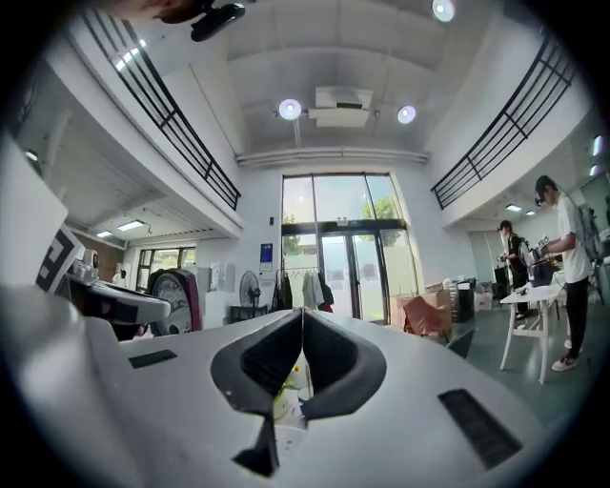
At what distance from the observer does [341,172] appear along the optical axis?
4.230m

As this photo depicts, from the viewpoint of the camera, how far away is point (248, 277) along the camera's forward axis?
2636mm

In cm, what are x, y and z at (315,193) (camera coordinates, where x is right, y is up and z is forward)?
(32.1, 141.3, 405.5)

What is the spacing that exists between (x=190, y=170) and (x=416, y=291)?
5356mm

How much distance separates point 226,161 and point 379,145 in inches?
187.01

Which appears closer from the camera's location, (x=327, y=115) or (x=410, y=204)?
(x=327, y=115)

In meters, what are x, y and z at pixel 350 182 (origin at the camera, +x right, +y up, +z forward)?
(1.397, 1.822, 4.150)

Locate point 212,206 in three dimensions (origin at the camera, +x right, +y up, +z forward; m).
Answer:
(-1.737, 0.661, 2.391)

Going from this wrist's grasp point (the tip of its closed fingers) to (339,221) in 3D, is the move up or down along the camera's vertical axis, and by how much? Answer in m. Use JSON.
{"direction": "up", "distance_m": 0.582}

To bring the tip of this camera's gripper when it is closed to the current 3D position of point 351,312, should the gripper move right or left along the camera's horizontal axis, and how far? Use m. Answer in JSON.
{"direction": "right", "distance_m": 1.081}

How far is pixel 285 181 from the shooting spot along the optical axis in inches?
166.45

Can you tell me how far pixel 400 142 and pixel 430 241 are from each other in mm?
3674

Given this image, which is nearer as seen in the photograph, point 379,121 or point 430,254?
point 430,254

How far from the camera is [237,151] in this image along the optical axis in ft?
11.936

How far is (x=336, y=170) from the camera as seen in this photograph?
4.167 meters

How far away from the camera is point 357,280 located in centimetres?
328.1

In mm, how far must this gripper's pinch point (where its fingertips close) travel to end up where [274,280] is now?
3191

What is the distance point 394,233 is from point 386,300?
5.886ft

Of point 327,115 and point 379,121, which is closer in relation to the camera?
point 327,115

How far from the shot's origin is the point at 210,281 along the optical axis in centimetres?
285.1

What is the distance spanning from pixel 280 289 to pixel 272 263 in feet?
2.265

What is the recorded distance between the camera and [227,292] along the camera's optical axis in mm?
2831

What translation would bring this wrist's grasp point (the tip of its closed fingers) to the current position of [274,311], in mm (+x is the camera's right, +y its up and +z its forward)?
(-643, -1416, 2726)

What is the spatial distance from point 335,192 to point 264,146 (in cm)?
280.7

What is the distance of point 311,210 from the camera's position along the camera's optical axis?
388.2 cm
